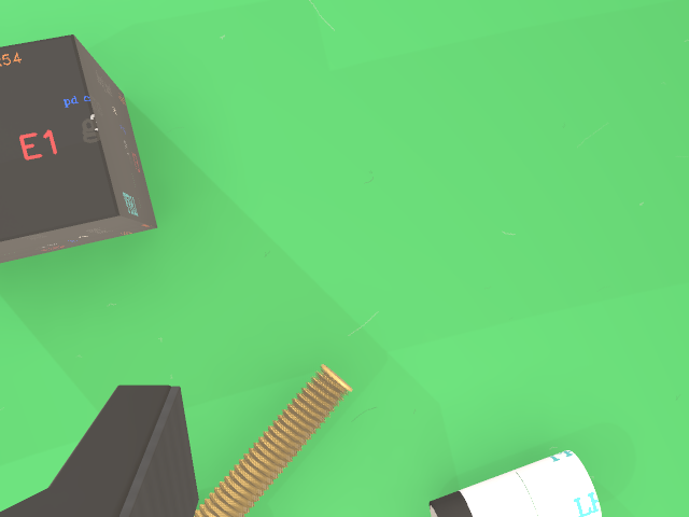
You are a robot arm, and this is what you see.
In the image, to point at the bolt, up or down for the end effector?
down
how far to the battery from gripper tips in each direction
3.1 cm to the right, 16.5 cm down and 15.5 cm forward
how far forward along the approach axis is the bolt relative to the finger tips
approx. 15.8 cm
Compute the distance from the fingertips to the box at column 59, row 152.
approx. 17.9 cm
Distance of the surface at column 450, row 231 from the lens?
approx. 34.5 cm
